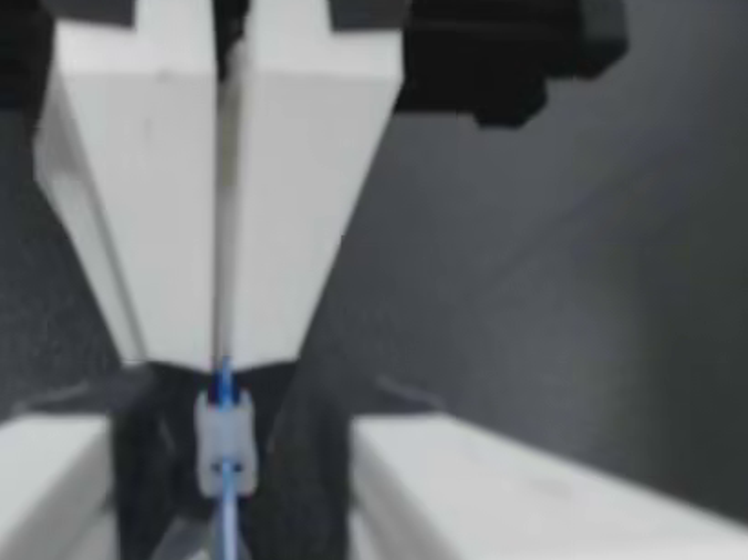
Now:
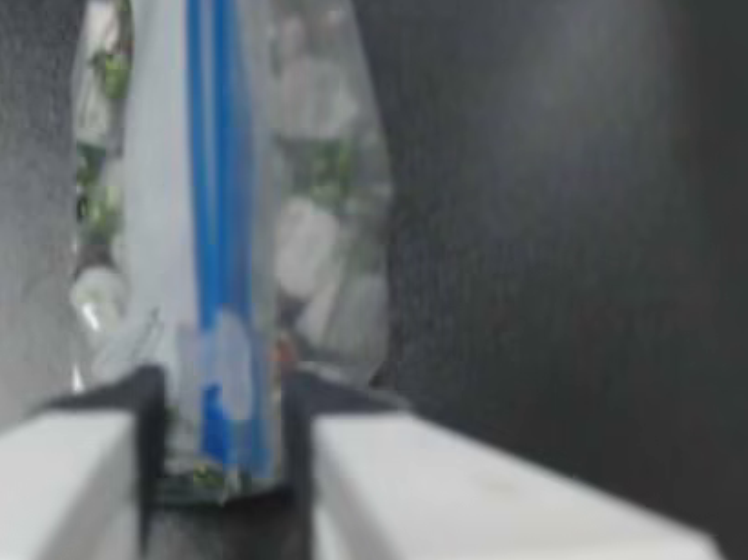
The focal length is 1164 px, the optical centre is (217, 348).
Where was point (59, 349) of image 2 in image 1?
out of view
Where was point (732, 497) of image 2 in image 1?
out of view
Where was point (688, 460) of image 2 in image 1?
out of view
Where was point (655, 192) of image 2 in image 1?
out of view
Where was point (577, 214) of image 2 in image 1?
out of view
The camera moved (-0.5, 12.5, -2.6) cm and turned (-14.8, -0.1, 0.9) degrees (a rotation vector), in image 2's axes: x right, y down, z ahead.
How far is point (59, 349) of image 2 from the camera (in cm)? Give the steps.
In image 1: out of view, so can't triangulate
Depth by eye ≈ 30.4 cm
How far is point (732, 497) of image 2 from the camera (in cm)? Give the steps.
In image 1: out of view, so can't triangulate
Depth by eye ≈ 30.9 cm
